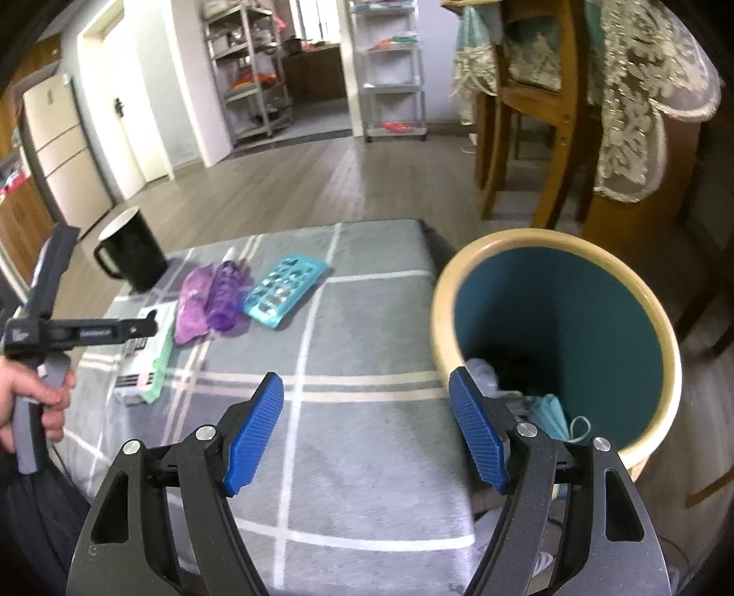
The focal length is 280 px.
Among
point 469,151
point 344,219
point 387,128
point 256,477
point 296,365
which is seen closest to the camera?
point 256,477

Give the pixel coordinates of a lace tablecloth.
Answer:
[642, 106]

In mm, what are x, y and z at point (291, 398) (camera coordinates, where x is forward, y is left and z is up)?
(213, 62, -77)

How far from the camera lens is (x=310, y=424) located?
19.6cm

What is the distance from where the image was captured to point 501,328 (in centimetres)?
35.8

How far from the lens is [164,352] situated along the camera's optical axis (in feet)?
0.803

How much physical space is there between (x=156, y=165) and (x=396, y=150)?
230.8cm

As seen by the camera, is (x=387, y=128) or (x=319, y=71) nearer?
(x=387, y=128)

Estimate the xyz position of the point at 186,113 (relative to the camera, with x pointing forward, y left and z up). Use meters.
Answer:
(1.344, 1.287, 1.347)

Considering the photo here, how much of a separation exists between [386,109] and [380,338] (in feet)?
5.307

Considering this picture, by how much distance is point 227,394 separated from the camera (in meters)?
0.221

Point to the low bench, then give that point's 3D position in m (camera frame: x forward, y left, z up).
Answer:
(367, 329), at (0.249, 0.001, -0.023)

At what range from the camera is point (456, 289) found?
22.9cm

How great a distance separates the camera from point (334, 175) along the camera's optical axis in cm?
109.5

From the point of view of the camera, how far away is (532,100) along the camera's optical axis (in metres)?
0.351

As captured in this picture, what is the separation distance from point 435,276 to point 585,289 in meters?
0.191

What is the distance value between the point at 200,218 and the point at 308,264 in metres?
1.038

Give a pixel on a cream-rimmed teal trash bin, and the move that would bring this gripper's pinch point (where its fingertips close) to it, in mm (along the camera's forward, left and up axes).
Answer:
[550,329], offset (204, -251, 0)

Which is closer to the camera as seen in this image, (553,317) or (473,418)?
(473,418)

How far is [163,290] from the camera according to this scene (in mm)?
330
